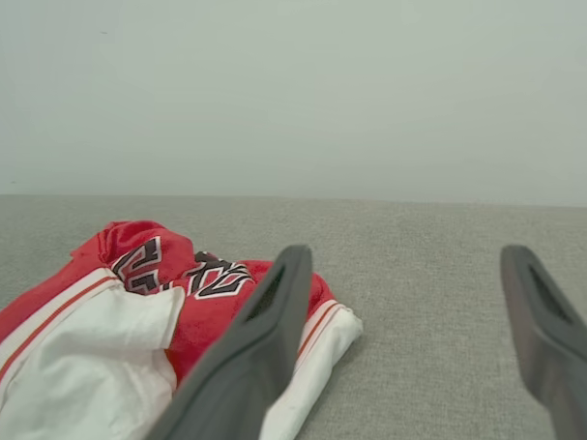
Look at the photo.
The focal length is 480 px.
**Find the real distance, not the image one, between pixel x=469, y=356 and pixel x=410, y=369. Give it in millimeters. Roughly is fine.**
39 millimetres.

**whats closer to the camera pixel x=83, y=425 or pixel x=65, y=101**
Pixel x=83, y=425.

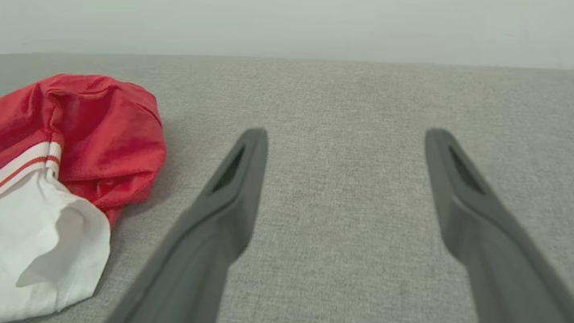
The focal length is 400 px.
**Find the real distance, not the image one, between pixel x=236, y=62 and pixel x=510, y=288. Give it in millimeters. Roughly is fine.**
454 millimetres.

**whats closer to the camera pixel x=236, y=62 or pixel x=303, y=97**
Pixel x=303, y=97.

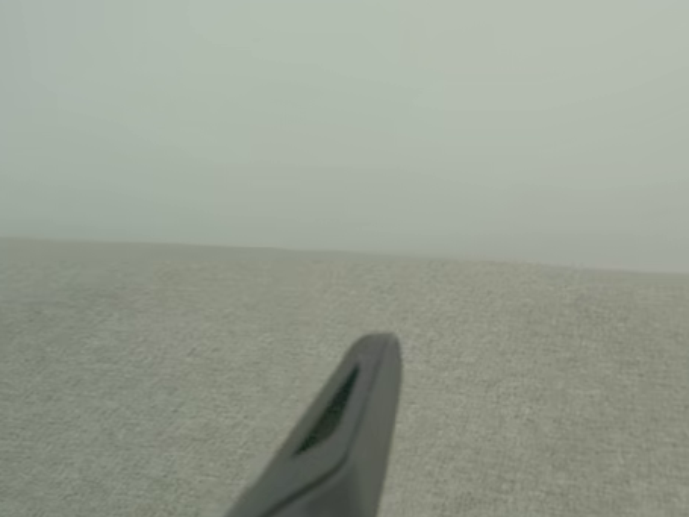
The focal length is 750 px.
**Find the real distance, not the image one, between pixel x=421, y=379 and pixel x=268, y=394. Give it in millimeters. Roughly is fine.**
73 millimetres.

**whats closer to the camera pixel x=188, y=158 or pixel x=461, y=100**
Pixel x=461, y=100.

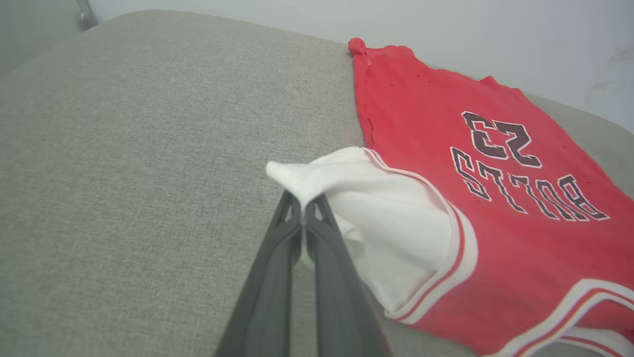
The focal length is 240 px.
**Find the real distance, not the image one, between pixel x=410, y=96 and pixel x=338, y=82. Give it in millimeters. Roughly is fine.**
99 millimetres.

**whats closer to the camera pixel x=404, y=312 or pixel x=142, y=34**
Pixel x=404, y=312.

